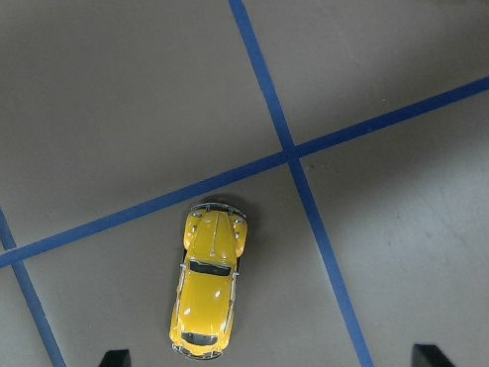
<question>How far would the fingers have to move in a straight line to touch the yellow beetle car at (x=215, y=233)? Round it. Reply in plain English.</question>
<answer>Straight-line range from the fingertips to the yellow beetle car: 18 cm.</answer>
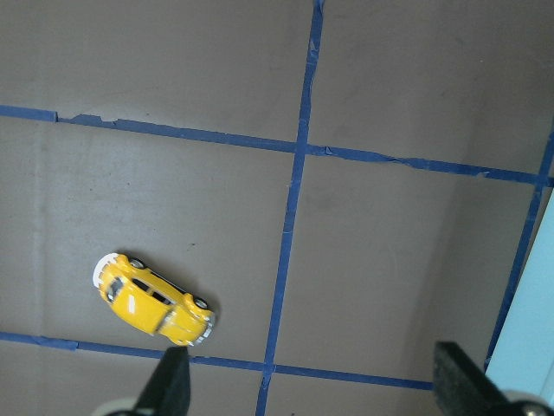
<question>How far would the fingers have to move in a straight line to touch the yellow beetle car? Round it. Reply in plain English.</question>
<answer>Straight-line range from the fingertips to the yellow beetle car: 28 cm.</answer>
